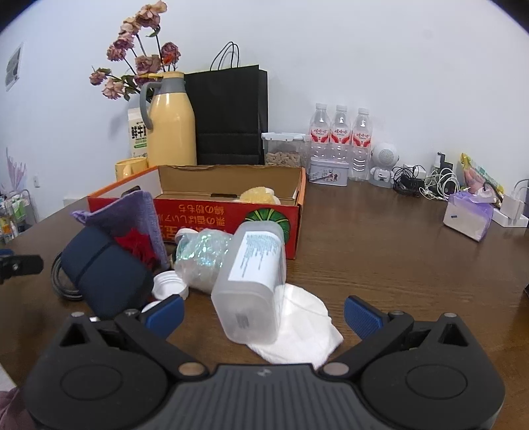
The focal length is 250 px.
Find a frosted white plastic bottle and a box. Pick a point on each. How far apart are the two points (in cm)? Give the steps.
Frosted white plastic bottle: at (248, 288), depth ~ 15.1 cm
Box: at (188, 185), depth ~ 52.7 cm
Offset across the image ~ 22.1 cm
Depth offset = 52.7 - 15.1 = 37.6 cm
Straight-line distance = sqrt(offset across the image**2 + depth offset**2) = sqrt(22.1**2 + 37.6**2) = 43.6 cm
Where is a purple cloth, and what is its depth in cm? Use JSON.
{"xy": [133, 211], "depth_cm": 25.7}
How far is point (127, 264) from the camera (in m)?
0.211
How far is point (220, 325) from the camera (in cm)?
20.8
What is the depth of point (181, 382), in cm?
5.0
